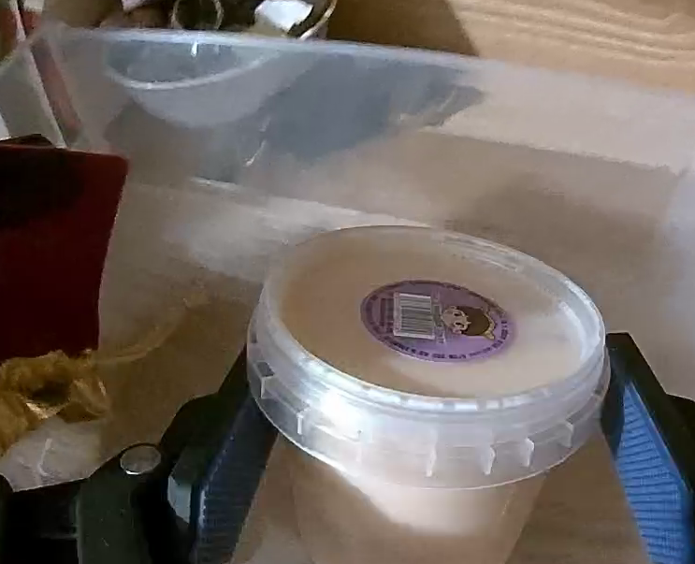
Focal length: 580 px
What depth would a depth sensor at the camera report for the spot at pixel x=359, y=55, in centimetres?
16.2 cm
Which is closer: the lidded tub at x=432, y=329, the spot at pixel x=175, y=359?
the lidded tub at x=432, y=329
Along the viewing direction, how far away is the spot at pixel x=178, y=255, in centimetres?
22.1 cm
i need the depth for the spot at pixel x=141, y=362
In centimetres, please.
19.4 cm
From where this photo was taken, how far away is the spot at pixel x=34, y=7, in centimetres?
19.6 cm
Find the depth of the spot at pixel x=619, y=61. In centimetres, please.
22.3 cm
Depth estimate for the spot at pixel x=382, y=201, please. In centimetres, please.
21.6 cm
